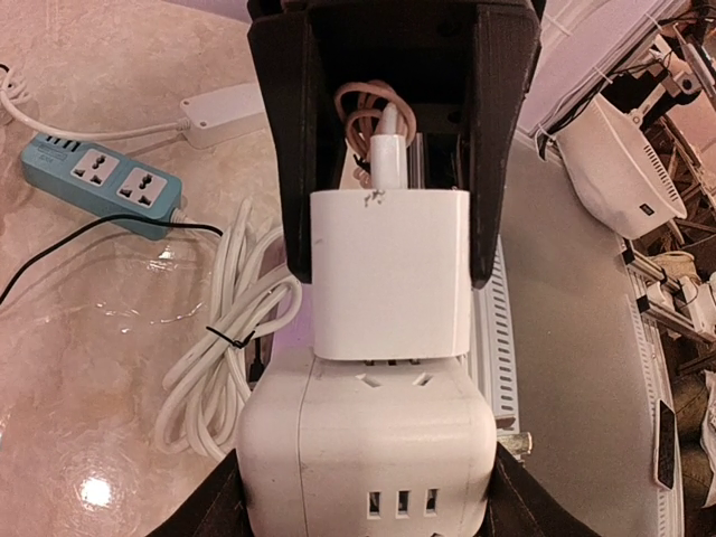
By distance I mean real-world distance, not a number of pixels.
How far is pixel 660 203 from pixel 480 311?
51.8 cm

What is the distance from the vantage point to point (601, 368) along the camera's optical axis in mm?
484

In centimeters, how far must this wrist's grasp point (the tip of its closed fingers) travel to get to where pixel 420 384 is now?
2.6

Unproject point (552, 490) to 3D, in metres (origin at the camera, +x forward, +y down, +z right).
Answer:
(0.349, 0.241, 0.211)

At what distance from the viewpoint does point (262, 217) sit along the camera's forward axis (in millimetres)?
363

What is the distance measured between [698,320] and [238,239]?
1000 millimetres

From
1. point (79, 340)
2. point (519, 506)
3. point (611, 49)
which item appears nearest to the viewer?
point (519, 506)

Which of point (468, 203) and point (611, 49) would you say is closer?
point (468, 203)

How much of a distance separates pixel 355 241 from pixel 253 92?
380 mm

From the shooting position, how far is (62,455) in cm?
19.6

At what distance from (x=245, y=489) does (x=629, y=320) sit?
72.0 centimetres

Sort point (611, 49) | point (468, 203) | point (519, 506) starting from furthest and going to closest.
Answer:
1. point (611, 49)
2. point (468, 203)
3. point (519, 506)

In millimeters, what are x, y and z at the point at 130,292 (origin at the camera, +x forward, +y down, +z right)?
(275, 18, -179)

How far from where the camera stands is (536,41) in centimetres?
9.0

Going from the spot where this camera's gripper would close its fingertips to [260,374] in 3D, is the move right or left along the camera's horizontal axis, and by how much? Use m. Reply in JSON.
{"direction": "left", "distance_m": 0.077}

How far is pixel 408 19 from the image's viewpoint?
0.102 meters

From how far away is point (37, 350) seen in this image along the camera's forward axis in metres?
0.219

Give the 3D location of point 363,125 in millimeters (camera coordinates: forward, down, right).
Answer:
(133, -50, 1)

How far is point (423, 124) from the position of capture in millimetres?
142

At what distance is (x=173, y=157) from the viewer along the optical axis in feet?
1.150

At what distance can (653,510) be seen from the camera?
1.322ft

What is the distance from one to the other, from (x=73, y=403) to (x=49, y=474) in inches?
2.22

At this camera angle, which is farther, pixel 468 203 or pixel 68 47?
pixel 68 47

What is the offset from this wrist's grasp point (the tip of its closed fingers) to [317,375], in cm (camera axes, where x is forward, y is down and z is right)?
(0.2, -2.4, -1.2)

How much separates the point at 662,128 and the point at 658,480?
3.960 metres

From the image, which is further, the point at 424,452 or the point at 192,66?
the point at 192,66

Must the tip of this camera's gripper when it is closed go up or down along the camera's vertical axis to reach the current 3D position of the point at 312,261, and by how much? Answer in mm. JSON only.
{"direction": "up", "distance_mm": 53}
